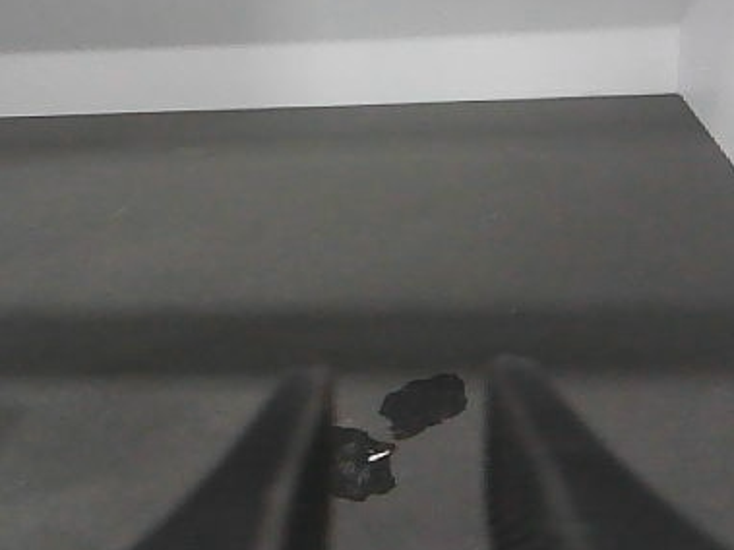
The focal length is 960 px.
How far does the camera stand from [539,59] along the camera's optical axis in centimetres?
96.3

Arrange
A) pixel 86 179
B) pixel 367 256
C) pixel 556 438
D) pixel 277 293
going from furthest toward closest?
1. pixel 86 179
2. pixel 367 256
3. pixel 277 293
4. pixel 556 438

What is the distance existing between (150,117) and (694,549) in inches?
39.29

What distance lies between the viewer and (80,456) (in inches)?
17.79

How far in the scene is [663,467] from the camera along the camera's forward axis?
0.407m

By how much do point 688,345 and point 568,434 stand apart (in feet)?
1.399

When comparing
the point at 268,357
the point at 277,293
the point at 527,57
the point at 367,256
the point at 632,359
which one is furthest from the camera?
the point at 527,57

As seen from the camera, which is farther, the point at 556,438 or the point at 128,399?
the point at 128,399

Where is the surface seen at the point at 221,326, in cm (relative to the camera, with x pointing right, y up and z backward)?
(-8.3, -2.9, -55.7)

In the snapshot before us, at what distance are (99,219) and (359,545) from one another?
0.436 metres

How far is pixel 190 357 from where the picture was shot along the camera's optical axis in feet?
1.728

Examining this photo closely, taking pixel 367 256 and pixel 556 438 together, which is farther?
pixel 367 256

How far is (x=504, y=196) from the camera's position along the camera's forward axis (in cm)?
71.9

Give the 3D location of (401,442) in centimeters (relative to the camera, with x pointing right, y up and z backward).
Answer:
(1.6, -7.5, -44.0)

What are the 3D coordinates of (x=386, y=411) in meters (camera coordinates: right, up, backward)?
(0.009, -0.065, -0.464)

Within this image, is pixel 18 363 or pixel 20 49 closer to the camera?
pixel 18 363

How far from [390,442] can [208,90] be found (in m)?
0.673

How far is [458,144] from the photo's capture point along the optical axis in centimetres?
84.4

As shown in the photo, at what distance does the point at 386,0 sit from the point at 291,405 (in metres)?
0.894

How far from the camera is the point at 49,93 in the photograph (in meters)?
1.054

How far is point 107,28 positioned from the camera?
39.66 inches

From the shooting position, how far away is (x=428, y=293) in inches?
22.68

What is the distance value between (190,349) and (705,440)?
0.271 m
